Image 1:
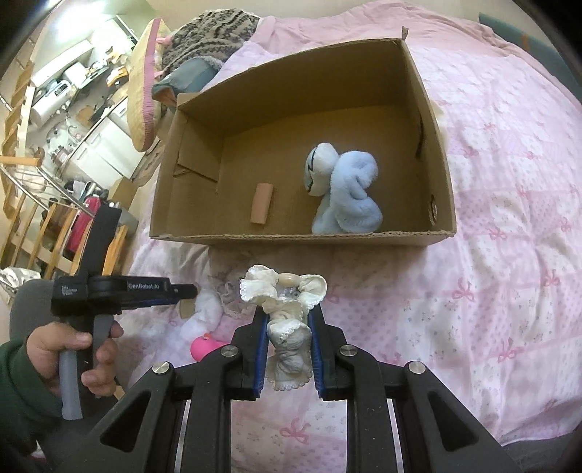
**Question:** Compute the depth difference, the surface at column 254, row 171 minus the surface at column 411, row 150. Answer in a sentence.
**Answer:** My estimate is 0.090 meters.

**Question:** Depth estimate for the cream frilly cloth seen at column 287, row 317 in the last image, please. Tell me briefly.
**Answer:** 0.105 meters from the camera.

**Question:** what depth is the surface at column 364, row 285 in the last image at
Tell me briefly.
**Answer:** Looks like 0.197 meters.

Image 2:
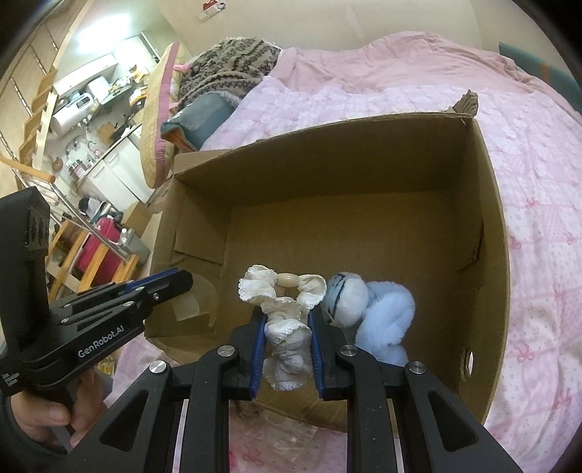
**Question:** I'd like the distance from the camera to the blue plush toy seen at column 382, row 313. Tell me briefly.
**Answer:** Depth: 0.123 meters.

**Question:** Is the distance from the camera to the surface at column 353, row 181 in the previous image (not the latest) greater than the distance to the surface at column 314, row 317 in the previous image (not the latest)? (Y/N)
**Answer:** Y.

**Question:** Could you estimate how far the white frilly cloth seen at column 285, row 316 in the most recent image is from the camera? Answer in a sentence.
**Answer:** The camera is 0.103 meters from the white frilly cloth seen at column 285, row 316 in the most recent image.

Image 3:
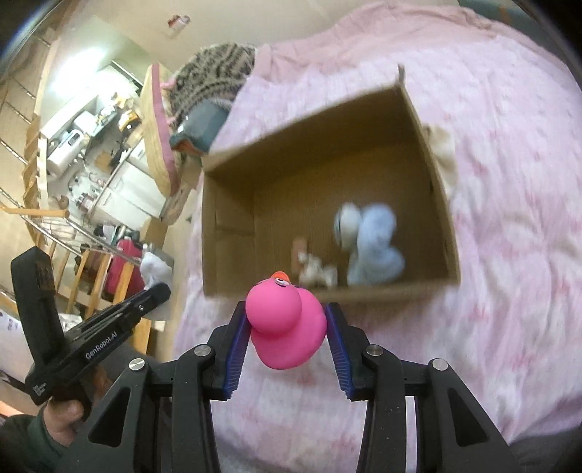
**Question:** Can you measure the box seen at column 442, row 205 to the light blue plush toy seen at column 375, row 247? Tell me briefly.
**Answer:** approx 0.072 meters

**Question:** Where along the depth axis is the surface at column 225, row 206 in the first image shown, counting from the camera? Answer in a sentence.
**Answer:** The camera is 0.306 meters from the surface at column 225, row 206 in the first image shown.

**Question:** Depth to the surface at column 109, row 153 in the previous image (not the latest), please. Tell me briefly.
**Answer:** Depth: 1.731 meters.

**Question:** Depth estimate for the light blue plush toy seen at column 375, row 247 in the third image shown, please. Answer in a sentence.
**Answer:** It's 0.189 meters away.

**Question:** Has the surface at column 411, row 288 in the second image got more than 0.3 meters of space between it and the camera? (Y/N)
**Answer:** N.

